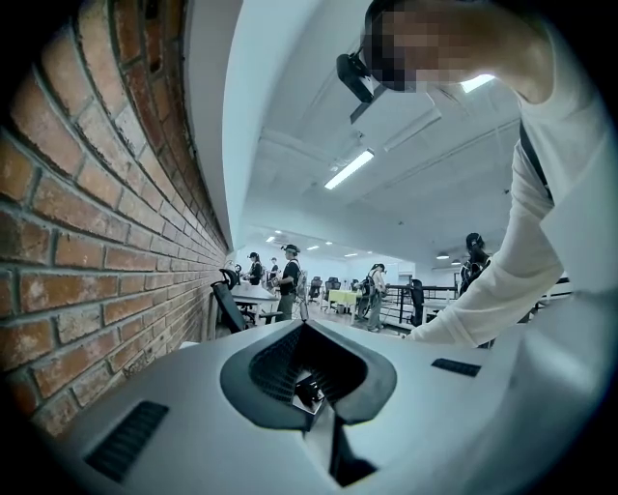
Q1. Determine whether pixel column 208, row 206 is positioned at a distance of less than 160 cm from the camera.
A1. yes

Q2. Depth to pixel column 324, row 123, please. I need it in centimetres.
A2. 181.5 cm

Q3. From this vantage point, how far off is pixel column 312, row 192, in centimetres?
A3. 378.7 cm

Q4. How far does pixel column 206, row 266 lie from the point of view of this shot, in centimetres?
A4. 113.3 cm

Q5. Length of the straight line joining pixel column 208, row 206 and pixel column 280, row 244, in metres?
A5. 4.115 m

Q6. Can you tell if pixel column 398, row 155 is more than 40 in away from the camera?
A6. yes

